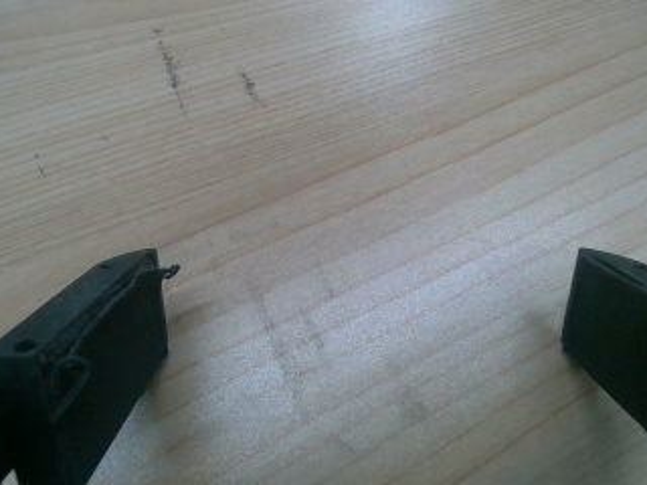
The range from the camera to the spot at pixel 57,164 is 12 cm.
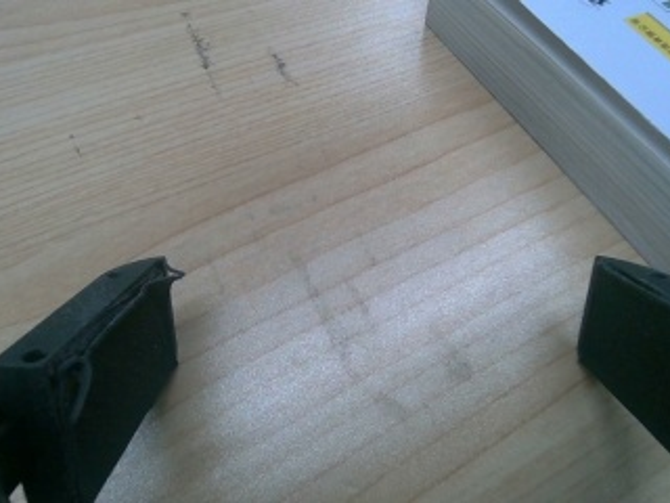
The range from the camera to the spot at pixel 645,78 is 10 cm.
